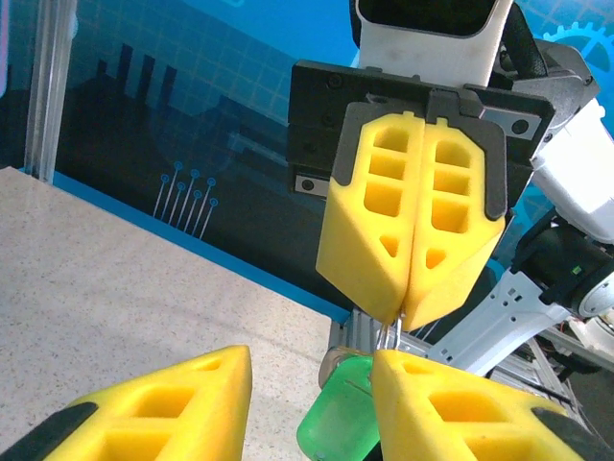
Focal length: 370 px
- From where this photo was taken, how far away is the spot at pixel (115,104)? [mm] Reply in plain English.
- The distance between the lens and the spot at pixel (115,104) is 706 millimeters.
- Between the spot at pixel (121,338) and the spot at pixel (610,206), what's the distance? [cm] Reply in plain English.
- The 3D distance between the spot at pixel (121,338) and the spot at pixel (610,206) comes to 58.6 centimeters.
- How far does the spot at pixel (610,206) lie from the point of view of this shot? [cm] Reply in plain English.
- In camera coordinates, the spot at pixel (610,206) has a depth of 32.0 centimeters.
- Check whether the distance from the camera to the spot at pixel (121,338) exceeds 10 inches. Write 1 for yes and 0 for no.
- 1
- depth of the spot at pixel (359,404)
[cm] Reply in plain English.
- Relative to the camera, the spot at pixel (359,404) sits at a depth of 10.5 centimeters.
